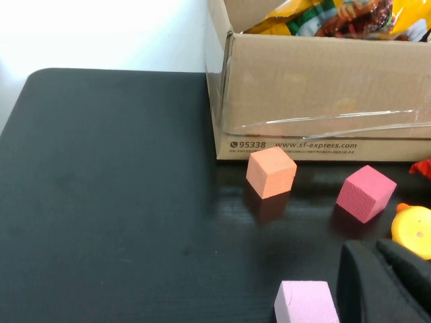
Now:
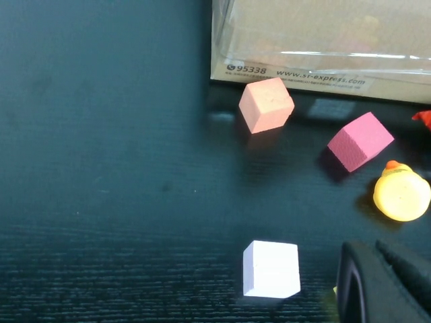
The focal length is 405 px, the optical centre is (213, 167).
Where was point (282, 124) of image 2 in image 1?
[289, 189]
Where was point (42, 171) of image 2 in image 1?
[65, 248]
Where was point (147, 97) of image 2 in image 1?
[160, 179]
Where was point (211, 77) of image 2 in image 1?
[217, 158]
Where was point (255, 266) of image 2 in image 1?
[288, 304]
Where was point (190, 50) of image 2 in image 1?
[195, 141]
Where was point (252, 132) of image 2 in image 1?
[263, 197]
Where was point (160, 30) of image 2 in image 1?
[167, 130]
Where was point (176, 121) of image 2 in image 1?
[189, 195]
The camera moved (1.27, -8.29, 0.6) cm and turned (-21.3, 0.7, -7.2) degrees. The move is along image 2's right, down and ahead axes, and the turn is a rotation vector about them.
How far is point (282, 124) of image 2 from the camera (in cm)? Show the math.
Same point in image 1: (289, 189)
Lens distortion: small
Corrected for the turn = (289, 189) rotated by (21.3, -0.7, 7.2) degrees = (294, 44)
Disparity in y = 44 - 124 = -80 px
Pixels from centre = 44 - 167 = -123 px
Depth = (focal length * move down - pixels from centre * move ahead) / disparity = (405 * (-8.29) - (-123) * 0.6) / (-80) = (-3357.45 - (-73.8)) / (-80) = -3283.65 / (-80) = 41.0 cm
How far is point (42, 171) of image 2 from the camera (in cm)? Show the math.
Same point in image 1: (65, 248)
Lens distortion: small
Corrected for the turn = (65, 248) rotated by (21.3, -0.7, 7.2) degrees = (59, 76)
Disparity in y = 76 - 171 = -95 px
Pixels from centre = 76 - 167 = -91 px
Depth = (focal length * move down - pixels from centre * move ahead) / disparity = (405 * (-8.29) - (-91) * 0.6) / (-95) = (-3357.45 - (-54.6)) / (-95) = -3302.85 / (-95) = 34.8 cm
